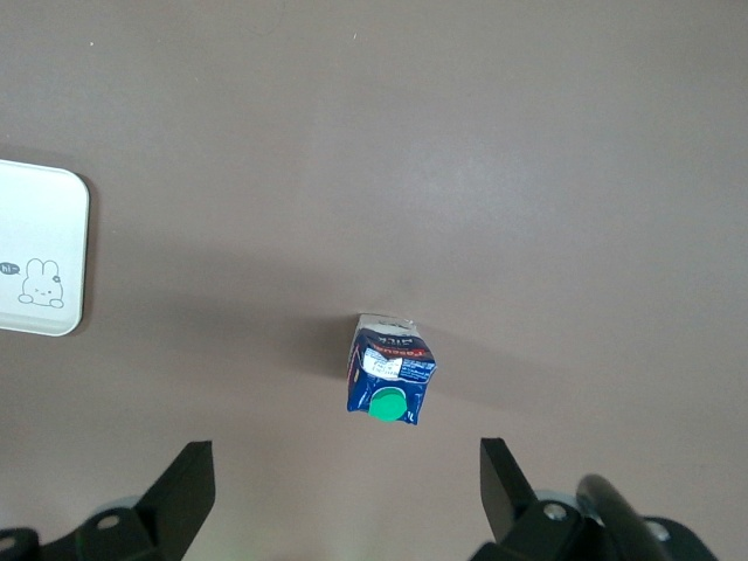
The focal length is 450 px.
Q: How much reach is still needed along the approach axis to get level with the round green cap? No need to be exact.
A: 9 inches.
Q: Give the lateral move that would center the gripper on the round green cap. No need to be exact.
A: Around 1 inch to the right.
